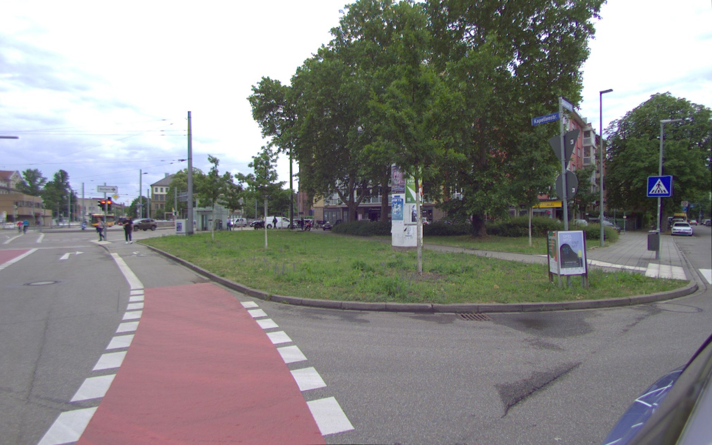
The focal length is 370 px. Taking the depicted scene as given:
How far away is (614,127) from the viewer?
50786 millimetres

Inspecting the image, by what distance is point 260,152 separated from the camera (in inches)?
675

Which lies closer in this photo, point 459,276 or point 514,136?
point 459,276

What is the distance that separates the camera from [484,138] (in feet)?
87.9

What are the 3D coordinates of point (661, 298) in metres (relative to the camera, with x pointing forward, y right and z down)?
(7.13, 6.02, 1.49)

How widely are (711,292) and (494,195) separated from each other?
42.9ft

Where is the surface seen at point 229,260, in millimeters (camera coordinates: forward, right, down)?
(12798, -4241, 1422)

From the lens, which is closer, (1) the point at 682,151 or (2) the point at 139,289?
(2) the point at 139,289

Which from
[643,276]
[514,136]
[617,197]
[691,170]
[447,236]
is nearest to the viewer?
[643,276]

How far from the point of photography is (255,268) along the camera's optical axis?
34.5 ft

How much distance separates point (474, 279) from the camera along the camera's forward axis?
8363 mm

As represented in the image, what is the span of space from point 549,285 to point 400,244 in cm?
861

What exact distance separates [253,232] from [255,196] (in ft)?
71.3

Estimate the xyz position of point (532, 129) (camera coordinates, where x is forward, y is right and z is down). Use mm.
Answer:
(21426, 10541, -4935)

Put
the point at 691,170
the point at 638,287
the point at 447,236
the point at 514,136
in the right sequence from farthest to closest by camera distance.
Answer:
the point at 691,170 → the point at 447,236 → the point at 514,136 → the point at 638,287

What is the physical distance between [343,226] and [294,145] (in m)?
9.29

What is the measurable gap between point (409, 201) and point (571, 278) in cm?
790

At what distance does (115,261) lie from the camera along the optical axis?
44.3 ft

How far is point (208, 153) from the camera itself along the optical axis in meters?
24.8

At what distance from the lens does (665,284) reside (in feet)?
25.3

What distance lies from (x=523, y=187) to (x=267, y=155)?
12829 millimetres

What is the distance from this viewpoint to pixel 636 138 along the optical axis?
43.5 metres
